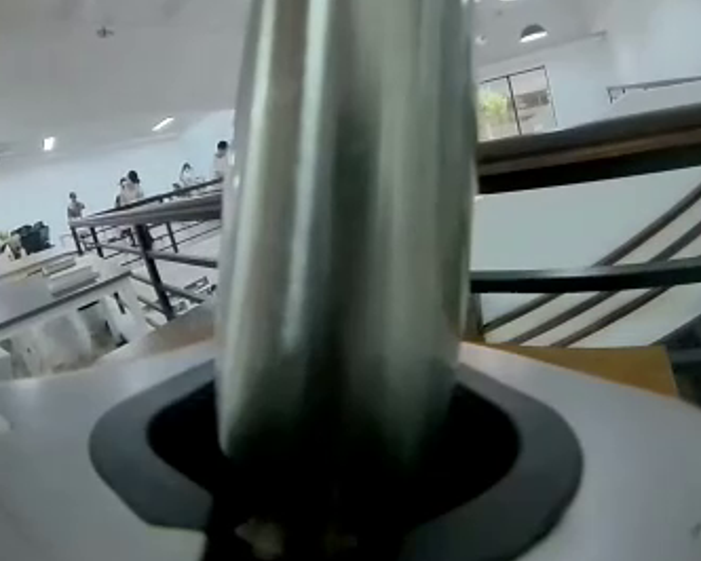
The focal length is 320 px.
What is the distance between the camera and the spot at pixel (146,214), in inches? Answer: Close to 48.4 inches.
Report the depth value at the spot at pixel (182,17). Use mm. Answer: That's 2995 millimeters.
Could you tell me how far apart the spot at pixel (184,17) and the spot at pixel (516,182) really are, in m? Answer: It's about 4.872 meters.
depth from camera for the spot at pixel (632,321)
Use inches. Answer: It's about 61.9 inches away.
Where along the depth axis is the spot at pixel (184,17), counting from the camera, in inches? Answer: 118.3 inches.
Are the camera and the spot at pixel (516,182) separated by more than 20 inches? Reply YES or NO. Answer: NO
